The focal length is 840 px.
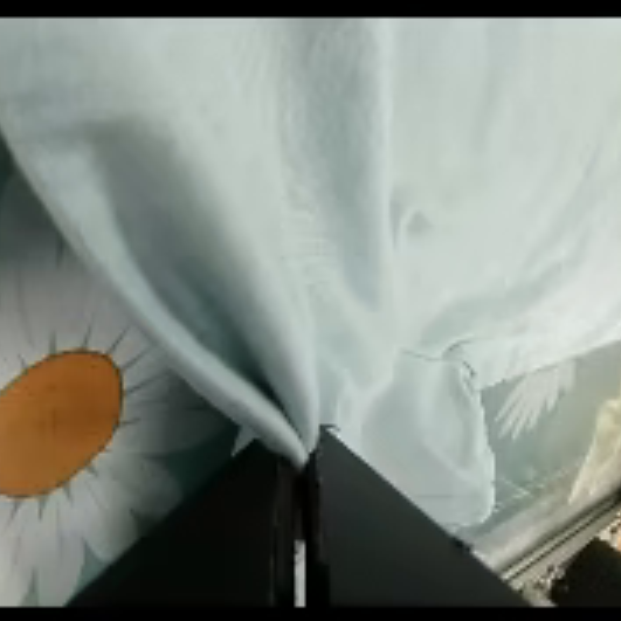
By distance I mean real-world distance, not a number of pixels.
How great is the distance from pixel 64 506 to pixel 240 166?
93 millimetres

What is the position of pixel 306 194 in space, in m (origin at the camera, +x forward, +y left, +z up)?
(0.222, 0.001, 0.030)

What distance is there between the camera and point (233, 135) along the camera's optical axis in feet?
0.629

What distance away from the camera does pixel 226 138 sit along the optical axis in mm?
190

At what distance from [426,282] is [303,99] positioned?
0.332 feet

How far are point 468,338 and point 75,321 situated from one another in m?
0.182

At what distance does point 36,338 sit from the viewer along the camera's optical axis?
176mm

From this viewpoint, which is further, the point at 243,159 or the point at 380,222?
the point at 380,222

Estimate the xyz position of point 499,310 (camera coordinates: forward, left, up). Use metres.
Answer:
(0.337, -0.076, 0.000)

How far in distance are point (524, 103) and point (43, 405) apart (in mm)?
190

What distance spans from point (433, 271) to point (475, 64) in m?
0.071

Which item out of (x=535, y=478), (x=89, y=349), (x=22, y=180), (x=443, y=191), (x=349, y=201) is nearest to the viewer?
(x=22, y=180)

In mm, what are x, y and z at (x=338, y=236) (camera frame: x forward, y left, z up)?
(238, -8, 21)

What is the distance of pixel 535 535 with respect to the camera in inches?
23.01

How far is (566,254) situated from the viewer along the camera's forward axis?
36.4 centimetres

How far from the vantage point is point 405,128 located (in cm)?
24.7

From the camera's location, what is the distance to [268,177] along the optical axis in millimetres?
209

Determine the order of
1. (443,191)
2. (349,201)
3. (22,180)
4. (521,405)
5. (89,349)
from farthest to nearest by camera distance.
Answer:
(521,405), (443,191), (349,201), (89,349), (22,180)

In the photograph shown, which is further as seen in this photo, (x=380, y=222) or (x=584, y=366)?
(x=584, y=366)

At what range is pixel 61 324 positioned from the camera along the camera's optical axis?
17.9 cm

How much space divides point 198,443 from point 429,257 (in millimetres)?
104

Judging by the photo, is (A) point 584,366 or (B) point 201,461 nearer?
(B) point 201,461

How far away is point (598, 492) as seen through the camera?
683 mm
